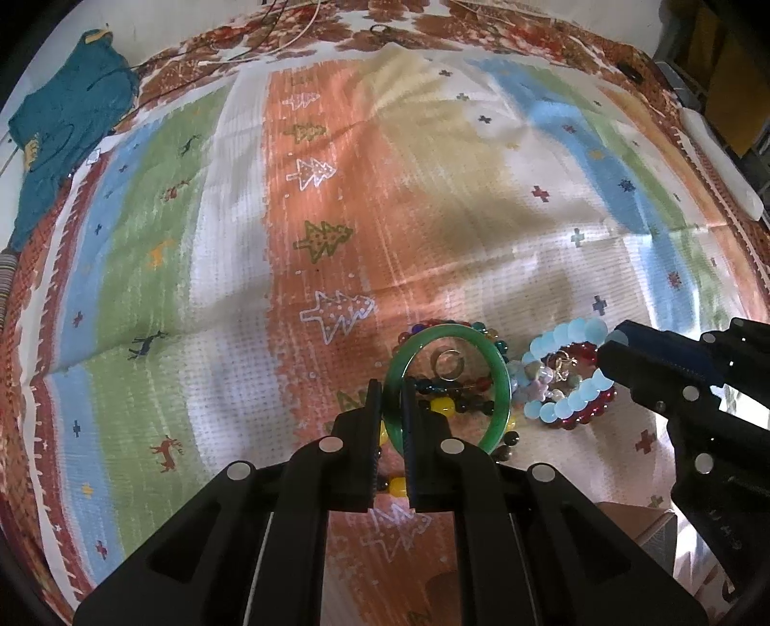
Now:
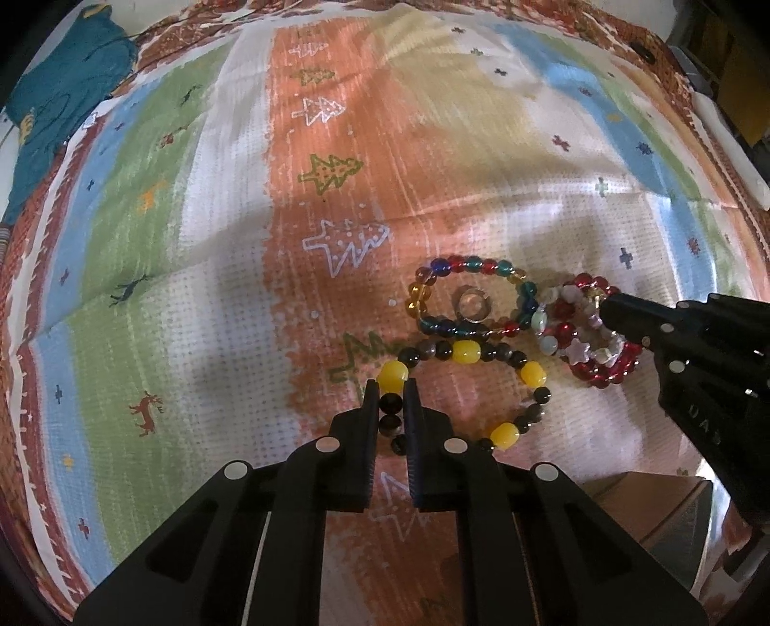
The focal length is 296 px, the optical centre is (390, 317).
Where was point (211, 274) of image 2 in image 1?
[221, 339]
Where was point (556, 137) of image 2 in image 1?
[536, 188]
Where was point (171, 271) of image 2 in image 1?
[184, 333]
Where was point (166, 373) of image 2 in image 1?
[185, 422]
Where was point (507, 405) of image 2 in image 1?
hidden
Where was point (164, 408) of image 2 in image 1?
[184, 450]
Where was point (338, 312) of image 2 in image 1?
[332, 374]
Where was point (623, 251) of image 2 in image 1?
[597, 298]
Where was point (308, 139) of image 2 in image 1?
[302, 205]
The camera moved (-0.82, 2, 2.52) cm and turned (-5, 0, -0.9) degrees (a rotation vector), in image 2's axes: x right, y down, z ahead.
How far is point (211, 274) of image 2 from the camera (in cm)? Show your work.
Same point in image 1: (221, 339)
Lens distortion: too large to triangulate
Estimated depth ≈ 13.2 cm
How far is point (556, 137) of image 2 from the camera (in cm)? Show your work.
Same point in image 1: (536, 188)
Lens distortion: too large to triangulate
Estimated depth ≈ 18.5 cm
